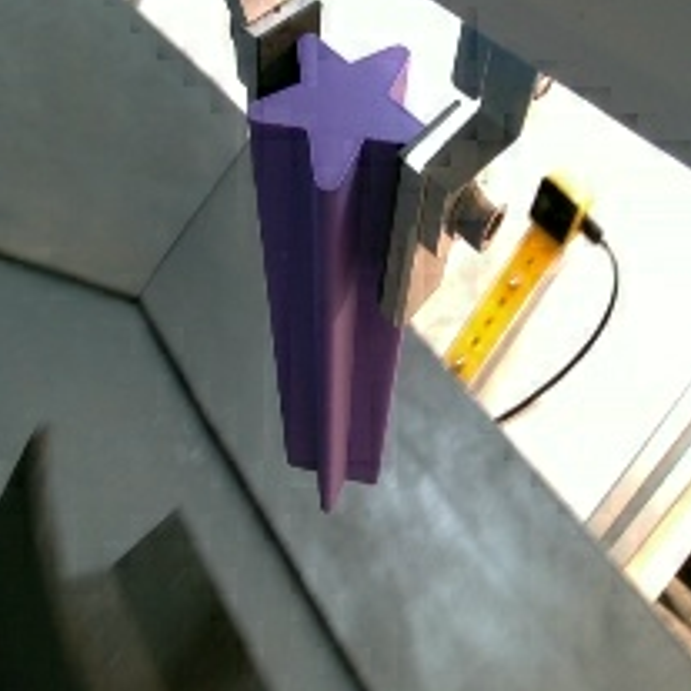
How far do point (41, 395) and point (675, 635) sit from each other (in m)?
0.454

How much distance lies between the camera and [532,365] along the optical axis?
55.6 cm

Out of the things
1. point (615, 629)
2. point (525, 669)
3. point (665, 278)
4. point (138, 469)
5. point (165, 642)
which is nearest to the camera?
point (165, 642)

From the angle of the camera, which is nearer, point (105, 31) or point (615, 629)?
point (615, 629)

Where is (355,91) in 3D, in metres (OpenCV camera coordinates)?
(0.002, -0.046, 0.126)

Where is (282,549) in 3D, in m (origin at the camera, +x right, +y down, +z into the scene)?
(-0.047, 0.113, 0.386)

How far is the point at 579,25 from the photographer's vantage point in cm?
6.7

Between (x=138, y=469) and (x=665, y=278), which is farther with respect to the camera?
(x=665, y=278)

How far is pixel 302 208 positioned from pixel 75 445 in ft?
0.807

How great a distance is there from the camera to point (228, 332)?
18.56 inches

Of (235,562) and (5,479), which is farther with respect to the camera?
(235,562)

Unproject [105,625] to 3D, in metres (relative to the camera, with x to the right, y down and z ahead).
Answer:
(-0.110, 0.097, 0.233)

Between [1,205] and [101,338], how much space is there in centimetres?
10.3

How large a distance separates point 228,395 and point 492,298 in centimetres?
27.3

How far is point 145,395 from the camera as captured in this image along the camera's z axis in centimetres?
39.7

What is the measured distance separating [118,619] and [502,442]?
323mm

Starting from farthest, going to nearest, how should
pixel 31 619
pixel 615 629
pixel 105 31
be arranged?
pixel 105 31 > pixel 615 629 > pixel 31 619

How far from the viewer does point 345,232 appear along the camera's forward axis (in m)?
0.119

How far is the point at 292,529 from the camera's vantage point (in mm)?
390

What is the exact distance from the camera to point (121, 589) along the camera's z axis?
9.94 inches

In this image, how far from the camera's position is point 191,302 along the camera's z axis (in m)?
0.483

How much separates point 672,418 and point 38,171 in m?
0.546

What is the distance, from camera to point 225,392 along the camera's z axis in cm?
44.0
